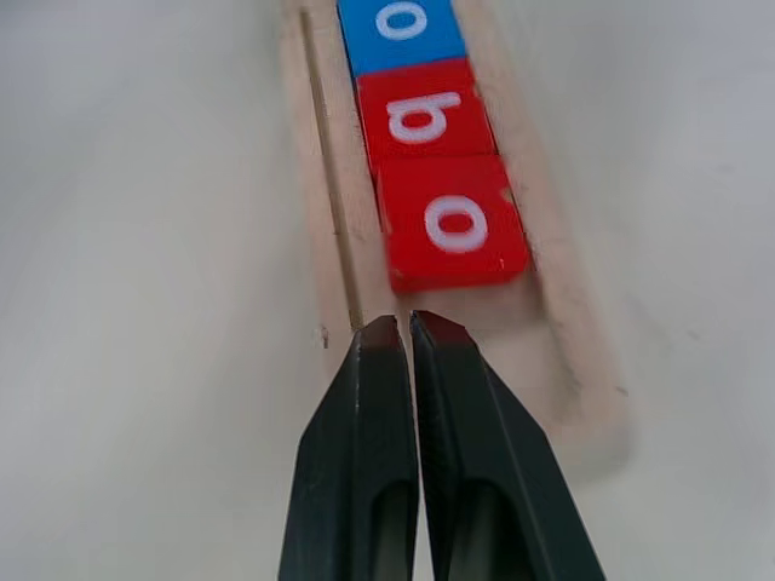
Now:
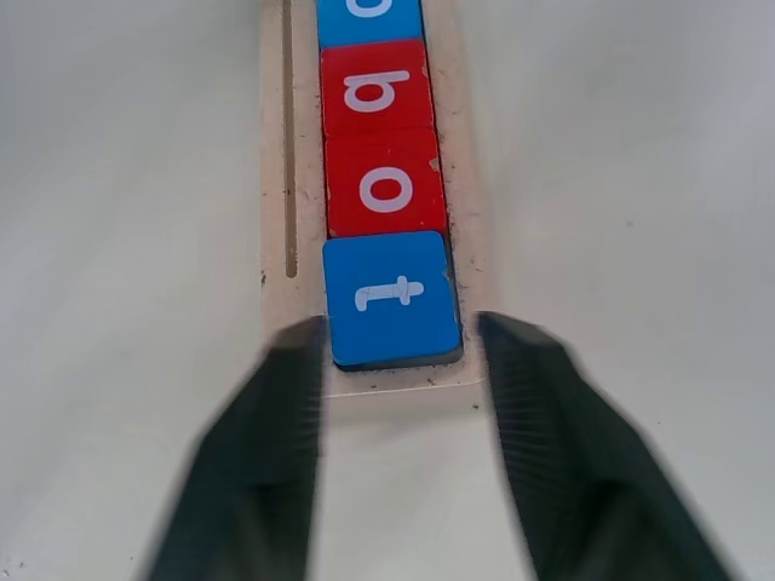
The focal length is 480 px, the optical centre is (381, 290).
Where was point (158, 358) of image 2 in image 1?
[253, 403]
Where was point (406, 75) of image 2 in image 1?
moved
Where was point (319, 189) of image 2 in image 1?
moved
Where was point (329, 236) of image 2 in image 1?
moved
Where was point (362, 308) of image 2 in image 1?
moved
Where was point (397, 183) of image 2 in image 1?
moved
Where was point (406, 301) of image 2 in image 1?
moved
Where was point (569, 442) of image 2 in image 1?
on the gripper
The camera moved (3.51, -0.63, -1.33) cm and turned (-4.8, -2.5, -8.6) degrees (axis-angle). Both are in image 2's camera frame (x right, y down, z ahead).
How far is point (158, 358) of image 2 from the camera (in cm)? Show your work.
Match in image 1: (253, 403)
Lens distortion: small
Corrected for the turn = (253, 403) rotated by (4.8, 2.5, 8.6) degrees = (265, 342)
Shift in x = 265 - 158 = 107 px
Pixels from centre = 265 - 381 = -116 px
Depth = (focal length * move right - pixels from centre * move ahead) / shift = (480 * 3.51 - (-116) * (-1.33)) / 107 = (1684.8 - 154.28) / 107 = 1530.52 / 107 = 14.3 cm
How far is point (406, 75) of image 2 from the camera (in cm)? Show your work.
Match in image 1: it moved, so can't triangulate
Depth ~ 13.8 cm
